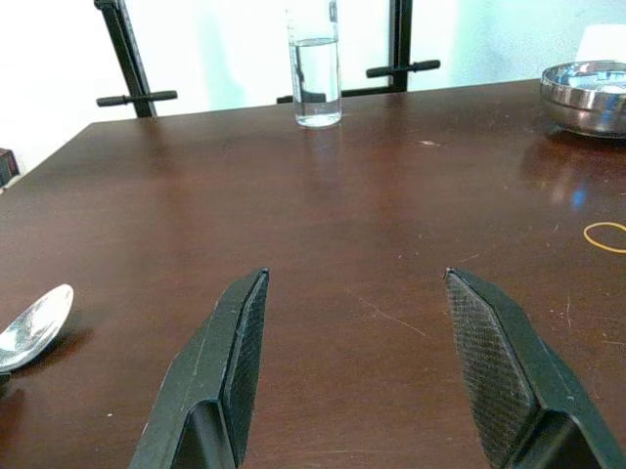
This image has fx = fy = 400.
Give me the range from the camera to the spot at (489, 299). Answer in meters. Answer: 0.088m.
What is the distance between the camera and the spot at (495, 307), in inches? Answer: 3.4in.
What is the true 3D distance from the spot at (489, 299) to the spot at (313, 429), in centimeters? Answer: 14.5cm.
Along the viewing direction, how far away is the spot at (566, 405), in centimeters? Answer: 6.5cm.
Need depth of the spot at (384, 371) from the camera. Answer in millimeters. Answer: 223mm.
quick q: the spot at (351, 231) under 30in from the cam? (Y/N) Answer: Y.
